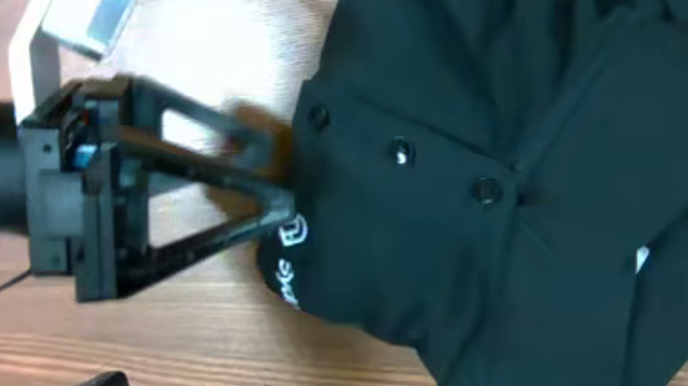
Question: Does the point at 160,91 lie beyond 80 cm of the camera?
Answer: nope

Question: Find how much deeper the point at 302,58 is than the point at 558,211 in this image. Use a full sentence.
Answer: Seen from the camera, the point at 302,58 lies further off than the point at 558,211 by about 10.3 cm.

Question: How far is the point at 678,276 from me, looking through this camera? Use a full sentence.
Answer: Relative to the camera, the point at 678,276 sits at a depth of 22.6 cm.

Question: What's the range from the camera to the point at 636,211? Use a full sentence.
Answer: Seen from the camera, the point at 636,211 lies at a depth of 22.2 cm.

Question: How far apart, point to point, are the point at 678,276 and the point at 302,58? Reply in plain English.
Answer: Straight-line distance, the point at 678,276 to the point at 302,58: 22.7 cm.

